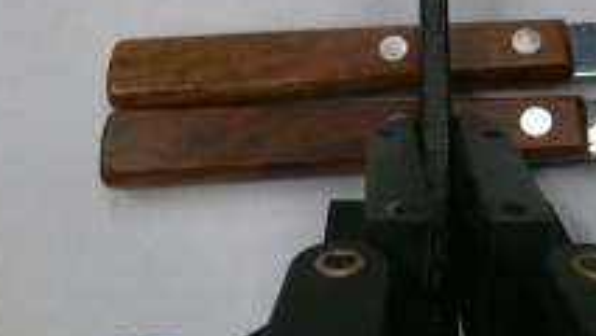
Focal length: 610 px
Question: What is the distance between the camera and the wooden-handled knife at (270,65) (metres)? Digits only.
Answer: 0.126

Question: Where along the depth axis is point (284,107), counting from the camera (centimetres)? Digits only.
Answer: 12.1

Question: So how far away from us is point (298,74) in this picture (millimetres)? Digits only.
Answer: 124

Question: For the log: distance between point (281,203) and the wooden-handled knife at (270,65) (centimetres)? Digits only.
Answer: 2.8

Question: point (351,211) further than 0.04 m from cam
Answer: Yes

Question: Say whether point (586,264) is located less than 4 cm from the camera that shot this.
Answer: No

